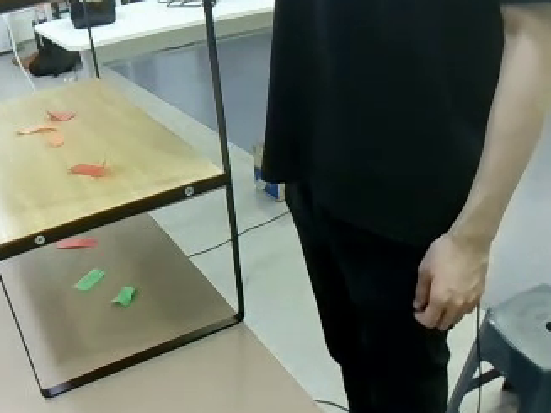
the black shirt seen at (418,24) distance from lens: 0.56 m
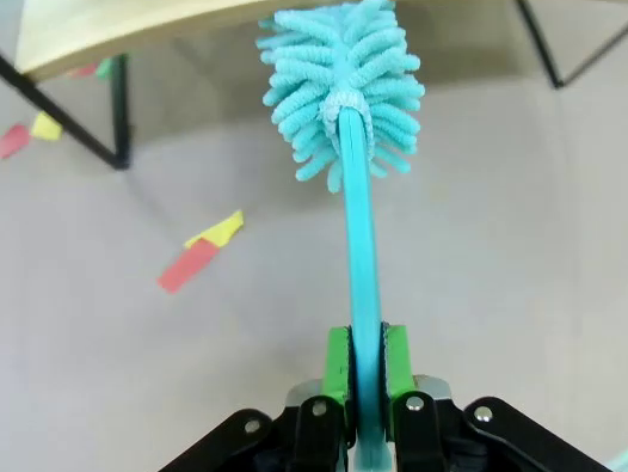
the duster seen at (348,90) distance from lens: 0.16 m
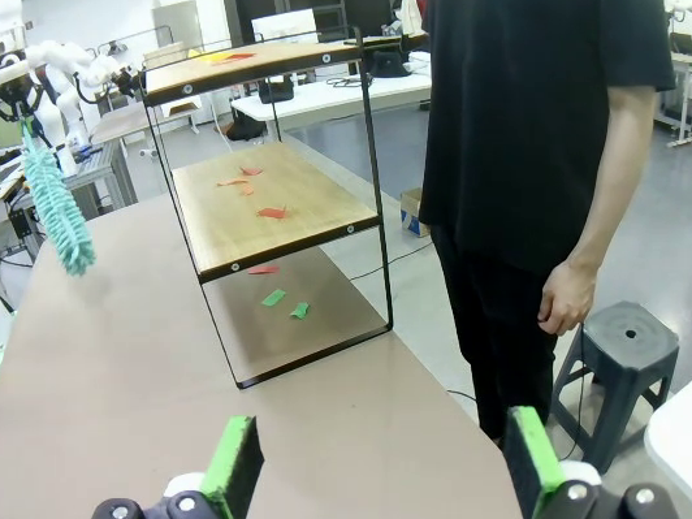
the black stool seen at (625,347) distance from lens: 1.01 m
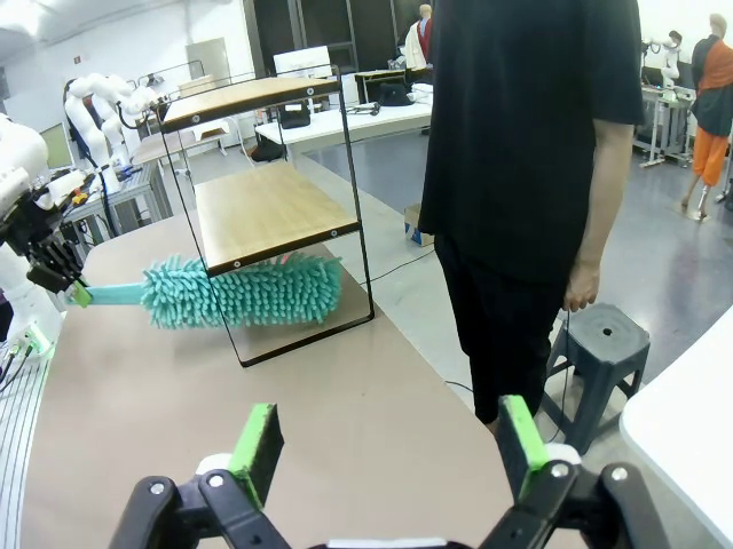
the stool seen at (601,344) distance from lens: 1.04 m
